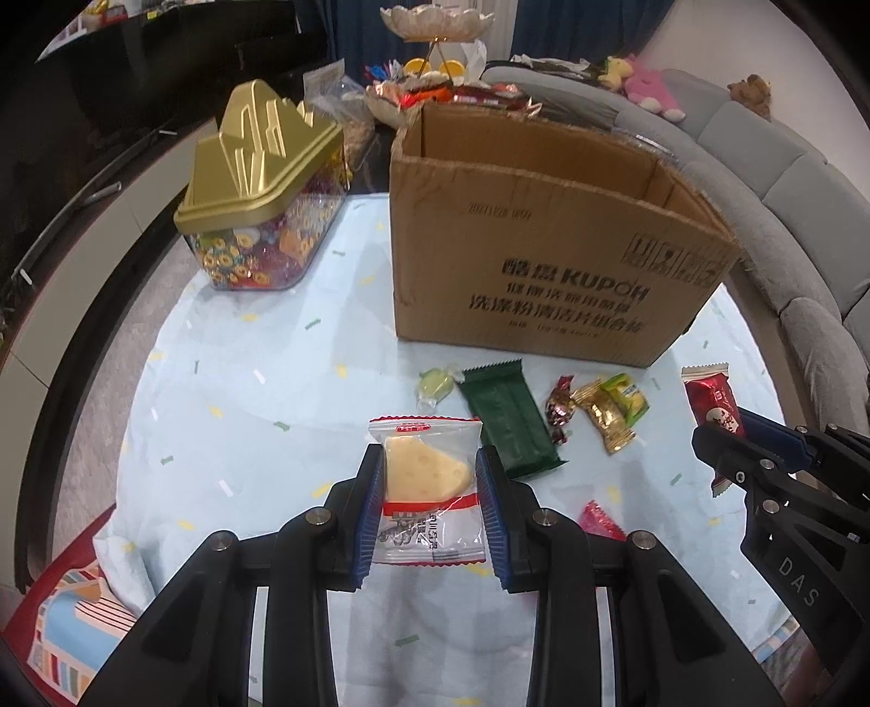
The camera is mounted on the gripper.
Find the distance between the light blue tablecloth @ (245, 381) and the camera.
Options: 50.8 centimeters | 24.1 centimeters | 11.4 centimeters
24.1 centimeters
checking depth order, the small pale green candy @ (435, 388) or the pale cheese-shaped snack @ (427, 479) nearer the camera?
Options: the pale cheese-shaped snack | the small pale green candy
the pale cheese-shaped snack
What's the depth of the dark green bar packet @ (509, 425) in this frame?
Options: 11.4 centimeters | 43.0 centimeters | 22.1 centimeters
22.1 centimeters
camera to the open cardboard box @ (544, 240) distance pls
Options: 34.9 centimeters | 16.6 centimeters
16.6 centimeters
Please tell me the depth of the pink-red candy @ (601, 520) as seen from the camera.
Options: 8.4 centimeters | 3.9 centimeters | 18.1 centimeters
18.1 centimeters
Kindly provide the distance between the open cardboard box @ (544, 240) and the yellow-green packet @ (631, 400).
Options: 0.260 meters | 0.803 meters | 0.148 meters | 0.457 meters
0.148 meters
